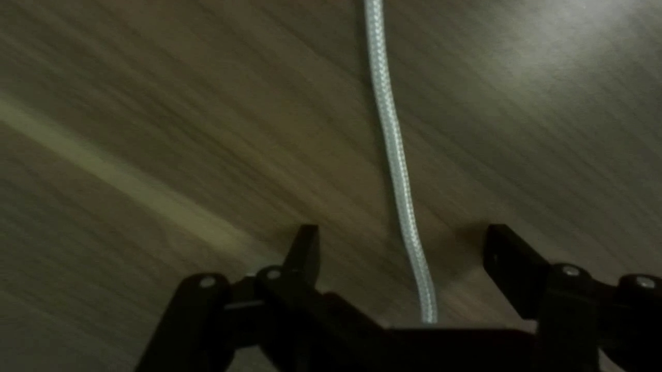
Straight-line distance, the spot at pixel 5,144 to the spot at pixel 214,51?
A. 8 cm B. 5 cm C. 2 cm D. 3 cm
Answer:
A
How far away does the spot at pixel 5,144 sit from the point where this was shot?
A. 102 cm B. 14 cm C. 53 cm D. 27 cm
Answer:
B
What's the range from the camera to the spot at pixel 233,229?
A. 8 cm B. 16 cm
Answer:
B
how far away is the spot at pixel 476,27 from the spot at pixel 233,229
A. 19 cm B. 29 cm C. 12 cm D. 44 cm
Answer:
C
